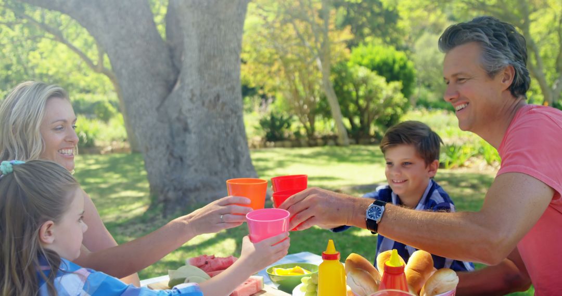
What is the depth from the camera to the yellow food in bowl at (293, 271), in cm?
268.0
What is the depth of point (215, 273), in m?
2.496
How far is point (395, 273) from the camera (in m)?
1.805
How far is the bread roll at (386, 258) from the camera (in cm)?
221.9
